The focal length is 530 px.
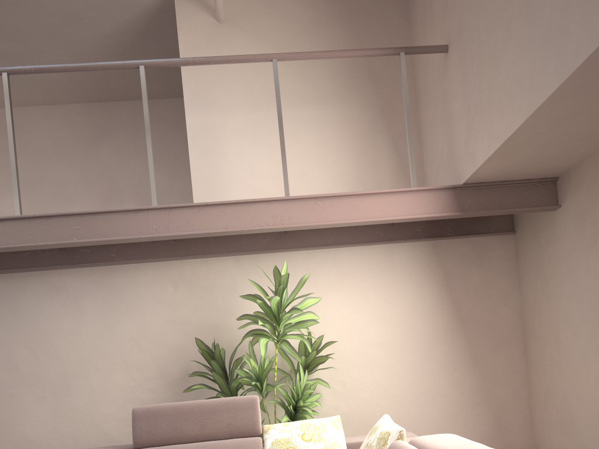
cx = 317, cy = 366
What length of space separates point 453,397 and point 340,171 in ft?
6.85

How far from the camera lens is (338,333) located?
4278 millimetres

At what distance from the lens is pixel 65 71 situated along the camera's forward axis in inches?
136

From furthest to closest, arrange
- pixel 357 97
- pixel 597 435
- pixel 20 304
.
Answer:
pixel 357 97 > pixel 20 304 > pixel 597 435

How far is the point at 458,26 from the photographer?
11.2 ft

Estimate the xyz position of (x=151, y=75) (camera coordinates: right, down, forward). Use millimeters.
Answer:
(-1717, -3017, 5495)

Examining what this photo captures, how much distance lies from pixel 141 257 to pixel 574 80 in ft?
10.3

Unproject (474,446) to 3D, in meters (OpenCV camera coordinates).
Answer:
(0.64, 0.33, 2.18)

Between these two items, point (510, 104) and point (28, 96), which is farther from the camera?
point (28, 96)

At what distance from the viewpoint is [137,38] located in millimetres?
4894

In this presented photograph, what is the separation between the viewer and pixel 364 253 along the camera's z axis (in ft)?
14.1

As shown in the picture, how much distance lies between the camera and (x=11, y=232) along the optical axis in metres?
3.42

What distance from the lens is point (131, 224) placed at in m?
3.47

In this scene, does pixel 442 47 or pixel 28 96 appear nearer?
pixel 442 47

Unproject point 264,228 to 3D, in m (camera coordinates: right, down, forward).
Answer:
(-0.35, -0.91, 3.51)

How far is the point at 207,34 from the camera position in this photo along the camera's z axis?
4316mm

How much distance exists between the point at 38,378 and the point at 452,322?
331cm

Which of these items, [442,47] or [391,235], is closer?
[442,47]

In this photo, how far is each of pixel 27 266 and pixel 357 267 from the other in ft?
8.43

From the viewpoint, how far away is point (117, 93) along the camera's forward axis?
579cm

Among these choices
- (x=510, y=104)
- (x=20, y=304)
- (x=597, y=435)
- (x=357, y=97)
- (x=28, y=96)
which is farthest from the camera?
(x=28, y=96)

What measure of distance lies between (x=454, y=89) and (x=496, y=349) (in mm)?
1990

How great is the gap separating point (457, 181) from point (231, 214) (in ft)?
5.18
